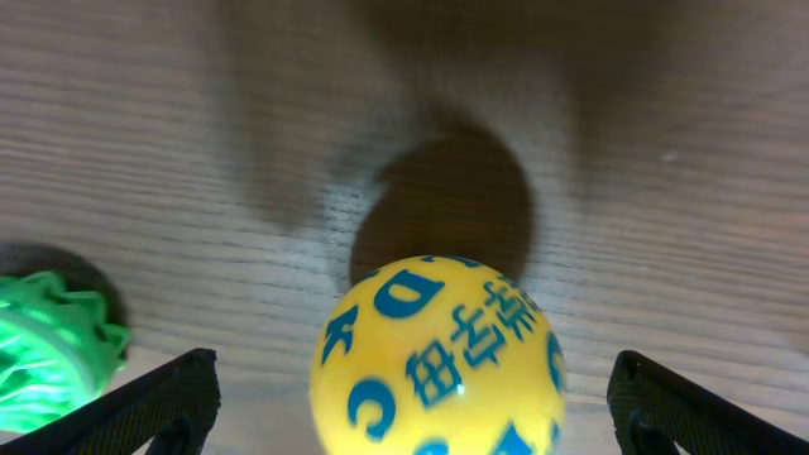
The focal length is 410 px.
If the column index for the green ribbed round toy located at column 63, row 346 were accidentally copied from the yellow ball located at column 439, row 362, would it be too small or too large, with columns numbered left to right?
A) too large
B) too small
A
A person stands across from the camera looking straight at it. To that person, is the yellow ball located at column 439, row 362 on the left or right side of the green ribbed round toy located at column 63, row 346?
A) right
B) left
B
